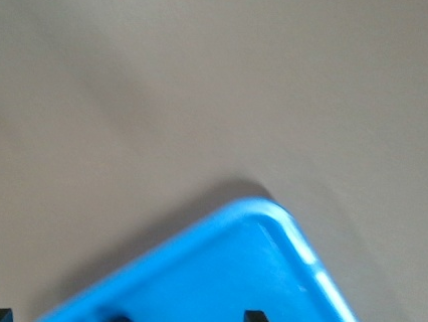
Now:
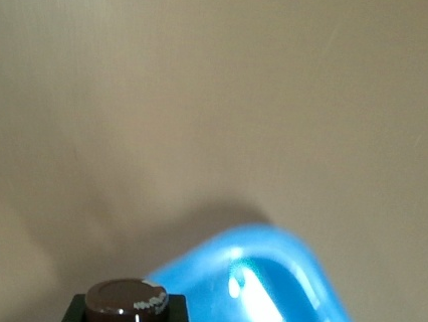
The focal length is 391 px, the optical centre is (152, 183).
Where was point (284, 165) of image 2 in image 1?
[275, 151]
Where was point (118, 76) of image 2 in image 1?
[161, 99]
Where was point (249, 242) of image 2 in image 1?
[249, 207]
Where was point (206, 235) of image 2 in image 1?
[224, 199]
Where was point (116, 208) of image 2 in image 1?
[165, 184]
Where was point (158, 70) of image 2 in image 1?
[188, 93]
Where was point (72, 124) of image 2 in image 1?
[134, 132]
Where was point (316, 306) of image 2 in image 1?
[291, 242]
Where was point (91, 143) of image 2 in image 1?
[147, 143]
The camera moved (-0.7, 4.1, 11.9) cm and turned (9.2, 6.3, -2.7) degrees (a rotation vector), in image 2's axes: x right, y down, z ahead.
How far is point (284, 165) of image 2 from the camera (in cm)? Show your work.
In image 1: (275, 151)
Lens distortion: small
Corrected for the turn = (275, 151) rotated by (-9.2, -6.3, 2.7) degrees = (229, 219)
Parallax in x = 229 − 284 = -55 px
Pixels from centre = 229 − 152 = 77 px
Depth = (focal length × move right − pixels from centre × move ahead) ÷ parallax = (391 × (-0.7) − 77 × 11.9) ÷ (-55) = (-273.7 − 916.3) ÷ (-55) = -1190 ÷ (-55) = 21.6 cm
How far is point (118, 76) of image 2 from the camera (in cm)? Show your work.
In image 1: (161, 99)
Lens distortion: small
Corrected for the turn = (161, 99) rotated by (-9.2, -6.3, 2.7) degrees = (121, 162)
Parallax in y = 162 − 76 = 86 px
Pixels from centre = 162 − 183 = -21 px
Depth = (focal length × move down − pixels from centre × move ahead) ÷ parallax = (391 × 4.1 − (-21) × 11.9) ÷ 86 = (1603.1 − (-249.9)) ÷ 86 = 1853 ÷ 86 = 21.5 cm
